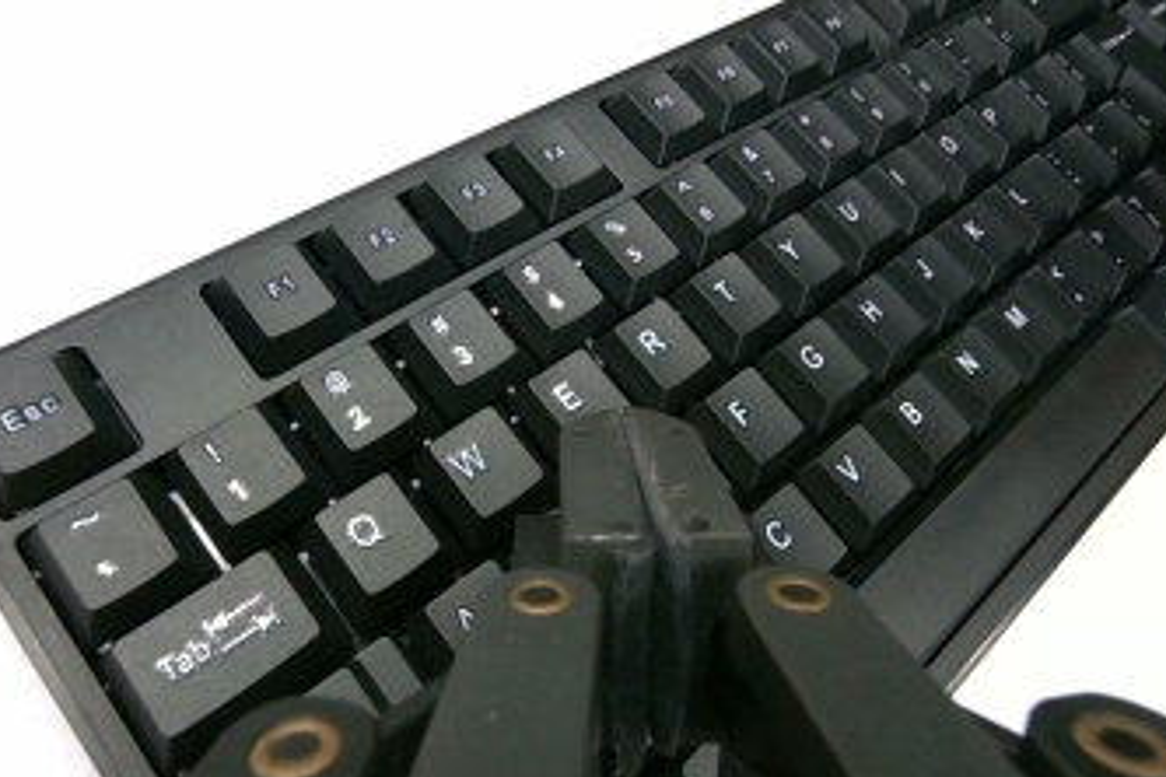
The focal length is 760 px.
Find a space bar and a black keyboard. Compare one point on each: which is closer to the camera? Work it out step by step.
Space bar: at (964, 544), depth ≈ 12.9 cm
Black keyboard: at (891, 236), depth ≈ 15.3 cm
Comparison: 12.9 < 15.3
Closer: space bar
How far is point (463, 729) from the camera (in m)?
0.054
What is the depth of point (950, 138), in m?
0.170
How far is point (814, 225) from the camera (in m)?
0.150
